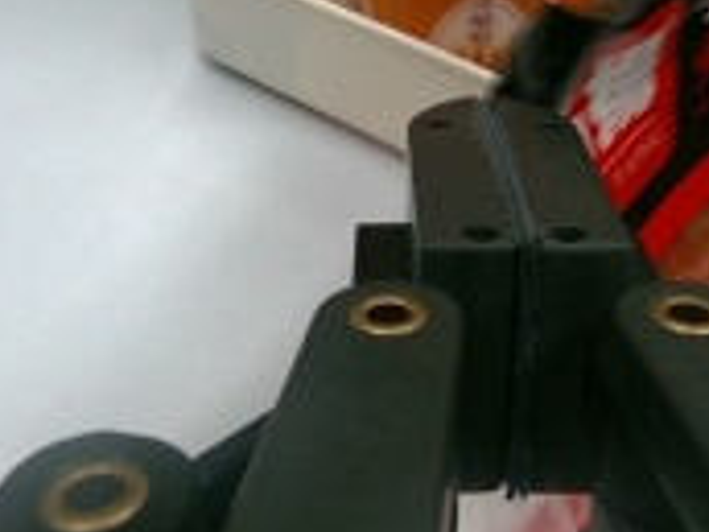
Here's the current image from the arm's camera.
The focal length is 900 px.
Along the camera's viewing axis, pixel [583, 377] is 8.6 centimetres out.
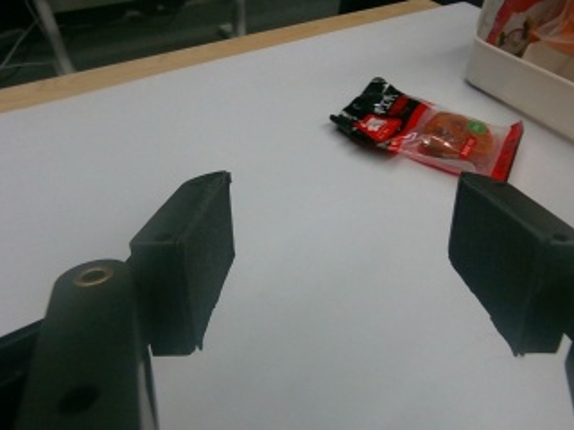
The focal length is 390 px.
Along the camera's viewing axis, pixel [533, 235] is 7.3 centimetres out.
